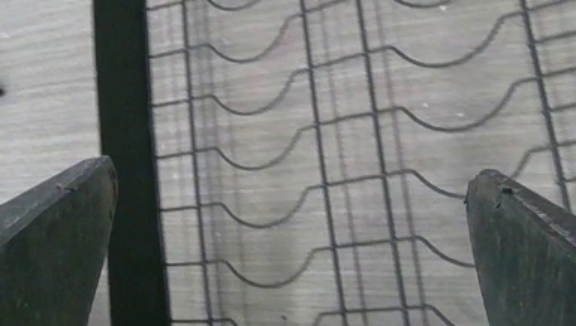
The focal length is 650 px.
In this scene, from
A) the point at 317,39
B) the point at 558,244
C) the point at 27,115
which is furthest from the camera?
the point at 27,115

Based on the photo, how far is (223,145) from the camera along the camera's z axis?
414mm

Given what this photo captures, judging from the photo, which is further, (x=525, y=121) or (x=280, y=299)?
(x=280, y=299)

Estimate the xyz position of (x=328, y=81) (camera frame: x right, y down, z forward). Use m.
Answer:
(0.024, -0.048, 0.379)

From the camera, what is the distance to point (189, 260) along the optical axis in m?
0.422

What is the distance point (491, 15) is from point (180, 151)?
0.214 metres

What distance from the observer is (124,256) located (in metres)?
0.400

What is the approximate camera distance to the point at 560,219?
0.111 m

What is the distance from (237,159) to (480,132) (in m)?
0.153

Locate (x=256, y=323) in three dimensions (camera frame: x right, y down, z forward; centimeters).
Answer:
(-1.8, 9.5, 39.4)

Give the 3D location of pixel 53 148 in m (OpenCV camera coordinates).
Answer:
(-0.189, -0.012, 0.525)

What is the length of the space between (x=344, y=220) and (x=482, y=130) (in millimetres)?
91

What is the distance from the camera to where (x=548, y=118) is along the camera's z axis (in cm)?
31.4

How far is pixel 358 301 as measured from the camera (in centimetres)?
35.9

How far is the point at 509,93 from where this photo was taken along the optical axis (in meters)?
0.323

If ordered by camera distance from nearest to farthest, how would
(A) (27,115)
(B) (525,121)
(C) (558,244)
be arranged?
(C) (558,244) < (B) (525,121) < (A) (27,115)

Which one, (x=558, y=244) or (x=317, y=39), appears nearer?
(x=558, y=244)

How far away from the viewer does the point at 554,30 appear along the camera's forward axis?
0.316 m

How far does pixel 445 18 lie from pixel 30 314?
28.6cm

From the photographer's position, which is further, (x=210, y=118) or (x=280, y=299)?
(x=210, y=118)

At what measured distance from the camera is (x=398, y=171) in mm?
353

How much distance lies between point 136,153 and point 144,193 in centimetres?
2.7

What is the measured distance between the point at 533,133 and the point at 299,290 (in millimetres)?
157
